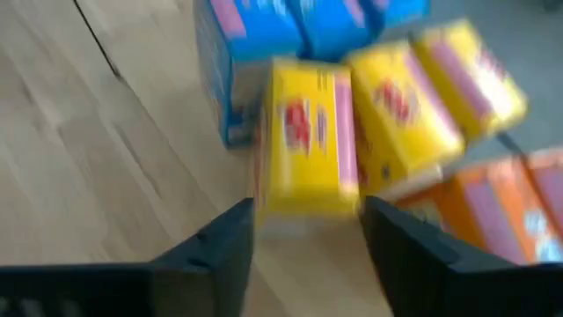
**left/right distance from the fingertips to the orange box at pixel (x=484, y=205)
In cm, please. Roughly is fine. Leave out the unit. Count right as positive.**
8

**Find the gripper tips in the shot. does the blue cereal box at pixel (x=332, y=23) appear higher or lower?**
higher

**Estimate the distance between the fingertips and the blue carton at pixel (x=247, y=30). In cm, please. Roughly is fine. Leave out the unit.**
10

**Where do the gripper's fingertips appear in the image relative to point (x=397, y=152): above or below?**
below

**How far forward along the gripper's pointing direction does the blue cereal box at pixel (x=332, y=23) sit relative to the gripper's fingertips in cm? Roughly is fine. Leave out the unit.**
8

